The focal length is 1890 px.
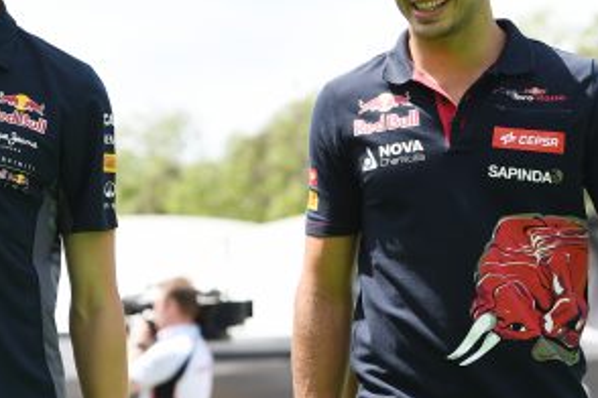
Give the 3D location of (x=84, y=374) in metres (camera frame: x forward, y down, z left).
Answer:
(4.04, 0.38, 0.46)

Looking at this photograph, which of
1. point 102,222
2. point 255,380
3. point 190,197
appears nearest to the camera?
point 102,222

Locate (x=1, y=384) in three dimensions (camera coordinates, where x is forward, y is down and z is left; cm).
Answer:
(377, 37, 60)

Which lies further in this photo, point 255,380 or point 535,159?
point 255,380

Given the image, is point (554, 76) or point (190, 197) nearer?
point (554, 76)

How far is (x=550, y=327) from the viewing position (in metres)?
4.32

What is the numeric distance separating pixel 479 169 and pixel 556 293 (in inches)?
13.1

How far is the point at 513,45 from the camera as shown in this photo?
4.51 metres

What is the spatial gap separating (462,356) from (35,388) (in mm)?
1010

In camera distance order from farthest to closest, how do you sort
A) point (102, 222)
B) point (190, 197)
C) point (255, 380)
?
point (190, 197) → point (255, 380) → point (102, 222)

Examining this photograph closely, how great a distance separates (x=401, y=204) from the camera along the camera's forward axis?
4.37m

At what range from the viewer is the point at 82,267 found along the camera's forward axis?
4005mm

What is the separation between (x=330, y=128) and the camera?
14.9 feet

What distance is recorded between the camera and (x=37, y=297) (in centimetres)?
385

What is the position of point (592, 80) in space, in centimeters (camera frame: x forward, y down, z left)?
(447, -28, -69)

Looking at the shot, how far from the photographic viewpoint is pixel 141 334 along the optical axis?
550 inches

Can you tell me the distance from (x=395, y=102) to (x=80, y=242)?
2.91 feet

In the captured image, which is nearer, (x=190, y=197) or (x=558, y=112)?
(x=558, y=112)

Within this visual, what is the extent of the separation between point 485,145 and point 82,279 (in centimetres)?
100

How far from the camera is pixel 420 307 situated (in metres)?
4.31

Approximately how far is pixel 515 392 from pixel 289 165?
74.4 m

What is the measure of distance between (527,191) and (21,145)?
118 cm

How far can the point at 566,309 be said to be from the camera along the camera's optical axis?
4.35 m
